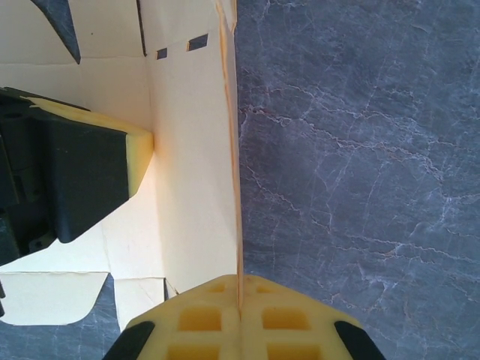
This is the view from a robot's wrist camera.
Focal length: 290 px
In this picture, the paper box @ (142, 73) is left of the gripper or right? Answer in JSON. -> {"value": "left"}
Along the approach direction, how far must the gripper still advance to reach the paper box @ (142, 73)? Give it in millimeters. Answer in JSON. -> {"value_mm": 111}
